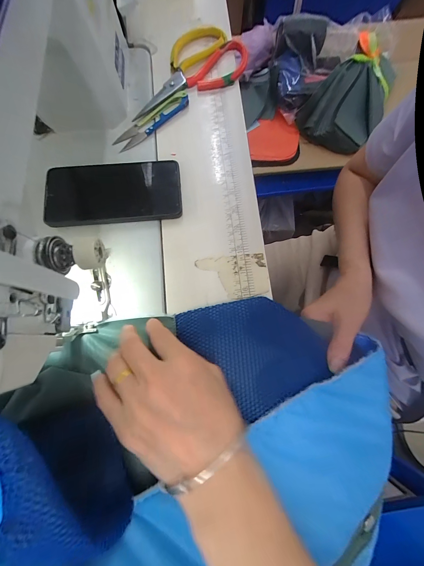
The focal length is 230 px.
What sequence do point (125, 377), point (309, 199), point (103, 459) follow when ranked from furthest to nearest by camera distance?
1. point (309, 199)
2. point (103, 459)
3. point (125, 377)

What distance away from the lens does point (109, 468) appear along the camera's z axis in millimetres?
196

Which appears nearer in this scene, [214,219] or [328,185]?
[214,219]

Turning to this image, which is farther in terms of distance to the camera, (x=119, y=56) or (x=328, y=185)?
(x=328, y=185)

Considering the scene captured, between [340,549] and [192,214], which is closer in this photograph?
[340,549]

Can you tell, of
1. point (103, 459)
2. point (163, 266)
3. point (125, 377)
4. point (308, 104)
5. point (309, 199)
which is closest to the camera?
point (125, 377)

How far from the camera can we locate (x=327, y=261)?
16.57 inches

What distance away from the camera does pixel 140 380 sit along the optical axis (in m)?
0.16

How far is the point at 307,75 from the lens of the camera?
0.58 metres

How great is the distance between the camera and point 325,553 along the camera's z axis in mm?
165

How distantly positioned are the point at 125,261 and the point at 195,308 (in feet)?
0.34

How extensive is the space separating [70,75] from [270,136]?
48.4 centimetres

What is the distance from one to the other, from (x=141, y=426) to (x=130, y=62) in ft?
1.50

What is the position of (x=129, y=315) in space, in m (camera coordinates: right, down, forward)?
(-0.091, 0.036, 0.252)

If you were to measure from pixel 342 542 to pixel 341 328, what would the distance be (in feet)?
0.56

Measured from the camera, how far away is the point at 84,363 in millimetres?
239

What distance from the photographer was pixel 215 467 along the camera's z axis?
0.14 metres

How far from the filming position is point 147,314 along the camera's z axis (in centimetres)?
25.1

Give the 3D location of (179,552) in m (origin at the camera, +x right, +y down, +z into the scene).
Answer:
(-0.024, 0.197, 0.167)

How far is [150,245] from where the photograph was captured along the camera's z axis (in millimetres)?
279

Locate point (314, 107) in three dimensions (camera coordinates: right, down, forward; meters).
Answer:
(0.248, -0.427, 0.556)

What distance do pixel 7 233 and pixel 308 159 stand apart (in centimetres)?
63.4

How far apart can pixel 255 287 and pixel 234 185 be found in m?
0.14
